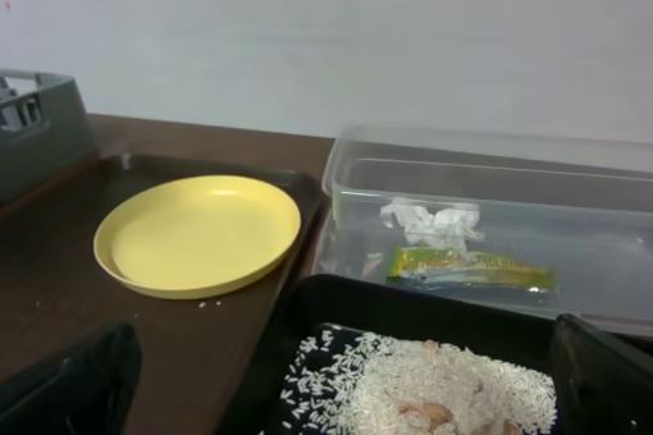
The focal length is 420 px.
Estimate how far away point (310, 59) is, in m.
0.568
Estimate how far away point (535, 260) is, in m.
0.382
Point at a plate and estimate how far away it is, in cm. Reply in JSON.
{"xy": [199, 236], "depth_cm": 40.0}
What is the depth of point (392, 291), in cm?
29.5
